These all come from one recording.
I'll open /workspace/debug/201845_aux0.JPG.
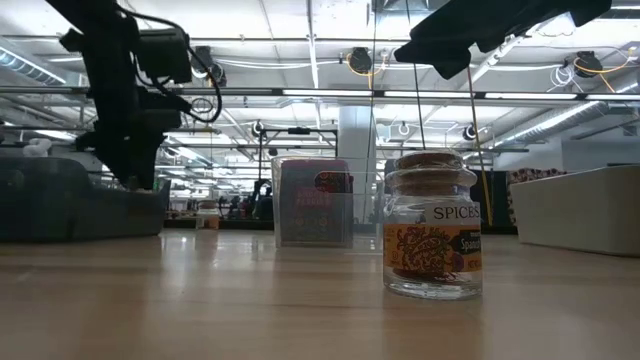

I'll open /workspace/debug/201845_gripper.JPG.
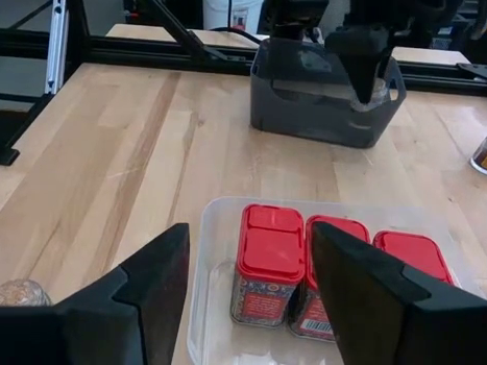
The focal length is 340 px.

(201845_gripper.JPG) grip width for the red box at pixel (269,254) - 0.047 m
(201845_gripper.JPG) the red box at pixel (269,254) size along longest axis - 0.097 m
